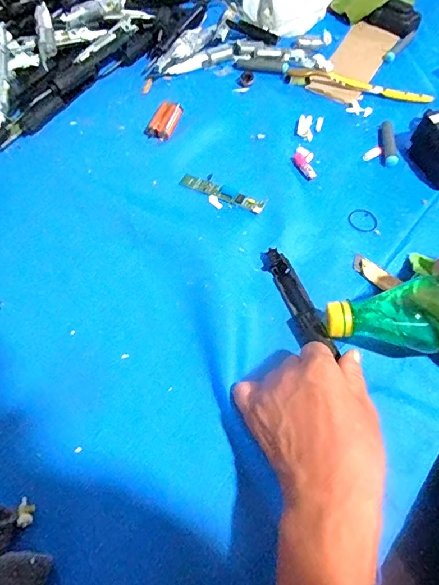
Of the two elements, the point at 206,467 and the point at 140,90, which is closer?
the point at 206,467

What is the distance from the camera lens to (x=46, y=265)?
0.393m

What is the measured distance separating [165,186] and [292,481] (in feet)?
1.044

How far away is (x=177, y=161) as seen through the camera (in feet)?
1.509

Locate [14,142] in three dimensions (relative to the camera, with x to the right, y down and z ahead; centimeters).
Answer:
(-23.4, -17.1, 46.8)

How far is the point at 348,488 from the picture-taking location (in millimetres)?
235

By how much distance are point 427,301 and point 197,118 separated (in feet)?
1.088

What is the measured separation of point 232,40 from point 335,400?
20.07 inches

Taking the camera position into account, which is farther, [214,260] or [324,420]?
[214,260]

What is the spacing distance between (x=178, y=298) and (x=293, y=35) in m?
0.455

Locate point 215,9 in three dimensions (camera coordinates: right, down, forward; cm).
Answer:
(-0.5, -42.2, 60.8)

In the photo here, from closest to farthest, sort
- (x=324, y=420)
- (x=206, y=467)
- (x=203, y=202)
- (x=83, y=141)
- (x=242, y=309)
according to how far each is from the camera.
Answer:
(x=324, y=420), (x=206, y=467), (x=242, y=309), (x=203, y=202), (x=83, y=141)

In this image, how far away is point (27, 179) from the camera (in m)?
0.452

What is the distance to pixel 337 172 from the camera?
458 mm

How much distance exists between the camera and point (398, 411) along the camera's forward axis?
334mm

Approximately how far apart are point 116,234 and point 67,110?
203 millimetres

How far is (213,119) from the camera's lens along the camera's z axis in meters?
0.496

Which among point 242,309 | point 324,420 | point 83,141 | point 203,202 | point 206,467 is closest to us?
point 324,420

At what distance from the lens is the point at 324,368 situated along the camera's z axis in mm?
276

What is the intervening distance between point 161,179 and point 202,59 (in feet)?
0.684

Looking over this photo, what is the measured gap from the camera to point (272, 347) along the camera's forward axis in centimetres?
35.5

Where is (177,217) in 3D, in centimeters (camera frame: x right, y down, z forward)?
(-4.4, -7.8, 42.2)

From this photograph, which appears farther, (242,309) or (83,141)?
(83,141)
